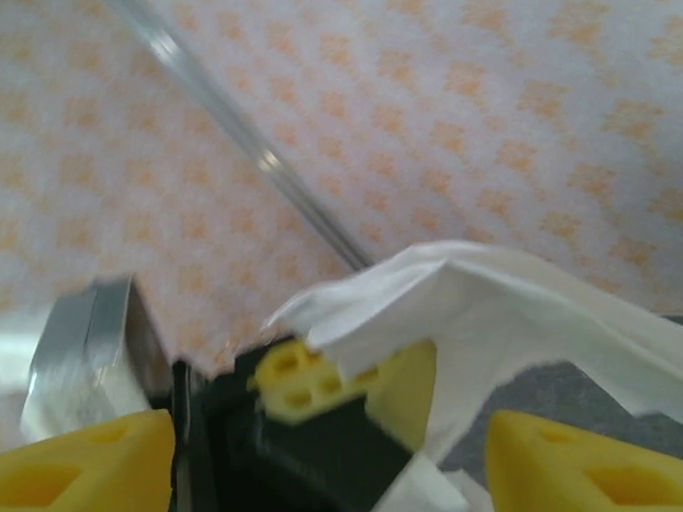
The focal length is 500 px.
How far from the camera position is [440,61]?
1.969 ft

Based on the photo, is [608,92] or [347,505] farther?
[608,92]

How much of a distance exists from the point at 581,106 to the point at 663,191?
0.460ft

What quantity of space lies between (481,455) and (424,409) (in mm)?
597

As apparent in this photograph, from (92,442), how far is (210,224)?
81.2cm

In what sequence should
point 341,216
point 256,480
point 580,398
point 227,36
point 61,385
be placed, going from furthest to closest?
point 341,216, point 227,36, point 580,398, point 256,480, point 61,385

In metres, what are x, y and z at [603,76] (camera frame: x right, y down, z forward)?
(0.271, -0.185, 0.513)

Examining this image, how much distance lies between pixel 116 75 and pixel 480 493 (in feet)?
2.571

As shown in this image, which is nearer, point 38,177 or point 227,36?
point 38,177

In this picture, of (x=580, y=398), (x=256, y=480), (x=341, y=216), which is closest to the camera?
(x=256, y=480)

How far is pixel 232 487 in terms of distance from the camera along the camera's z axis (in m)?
0.157

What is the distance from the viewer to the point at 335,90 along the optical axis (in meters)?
0.729

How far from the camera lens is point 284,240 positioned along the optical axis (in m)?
0.944

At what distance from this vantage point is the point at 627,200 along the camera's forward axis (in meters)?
0.605

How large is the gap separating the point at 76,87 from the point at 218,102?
0.735ft

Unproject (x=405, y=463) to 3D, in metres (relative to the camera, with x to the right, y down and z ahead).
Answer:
(0.022, 0.071, 0.172)

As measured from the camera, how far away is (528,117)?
23.39 inches

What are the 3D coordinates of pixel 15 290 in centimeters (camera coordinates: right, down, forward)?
(-45.6, 4.8, 68.1)

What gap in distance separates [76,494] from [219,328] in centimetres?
81.4

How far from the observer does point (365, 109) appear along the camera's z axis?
725mm

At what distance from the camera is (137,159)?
2.617ft

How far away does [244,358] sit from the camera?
0.627 feet

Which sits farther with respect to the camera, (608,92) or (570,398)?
(570,398)
